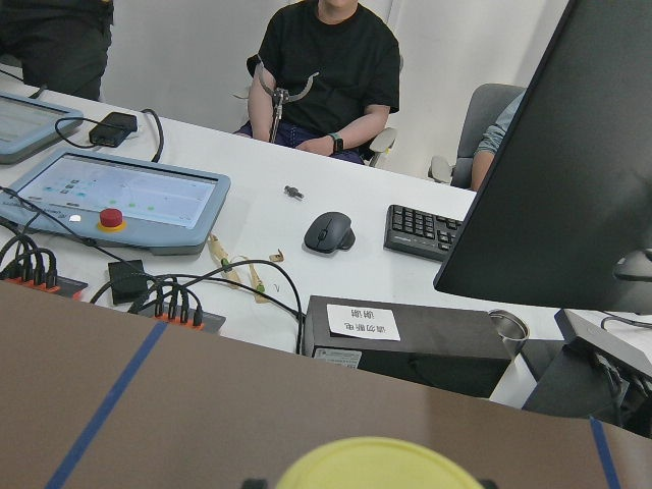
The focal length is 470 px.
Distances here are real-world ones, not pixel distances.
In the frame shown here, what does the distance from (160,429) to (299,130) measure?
1.328m

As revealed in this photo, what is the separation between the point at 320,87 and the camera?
1.569 m

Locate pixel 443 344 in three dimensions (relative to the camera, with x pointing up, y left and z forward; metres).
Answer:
(-0.114, -0.130, 0.528)

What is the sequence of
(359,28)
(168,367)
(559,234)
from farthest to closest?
(359,28) → (559,234) → (168,367)

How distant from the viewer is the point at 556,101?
364 mm

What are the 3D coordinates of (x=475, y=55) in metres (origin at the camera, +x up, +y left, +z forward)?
(0.813, -0.642, 2.042)

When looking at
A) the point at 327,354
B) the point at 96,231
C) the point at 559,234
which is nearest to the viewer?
the point at 559,234

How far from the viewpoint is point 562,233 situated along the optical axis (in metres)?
0.449

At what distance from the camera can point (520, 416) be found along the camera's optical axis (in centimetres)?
41.7

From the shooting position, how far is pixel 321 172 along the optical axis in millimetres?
983

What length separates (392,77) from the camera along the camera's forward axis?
1.595 metres

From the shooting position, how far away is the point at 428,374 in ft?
1.739

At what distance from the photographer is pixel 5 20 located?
1.226 m

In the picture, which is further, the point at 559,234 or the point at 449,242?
the point at 449,242

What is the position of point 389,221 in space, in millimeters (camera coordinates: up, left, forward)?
(38, -111, 839)

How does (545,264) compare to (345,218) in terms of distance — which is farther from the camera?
(345,218)

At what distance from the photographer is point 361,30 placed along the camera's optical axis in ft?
5.082

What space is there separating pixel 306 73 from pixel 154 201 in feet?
3.304

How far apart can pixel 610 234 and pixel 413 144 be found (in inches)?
75.17

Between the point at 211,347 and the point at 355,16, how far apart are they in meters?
1.426

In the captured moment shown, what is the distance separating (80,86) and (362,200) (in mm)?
891

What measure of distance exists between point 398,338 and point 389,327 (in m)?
0.018

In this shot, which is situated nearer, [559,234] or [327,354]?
[559,234]
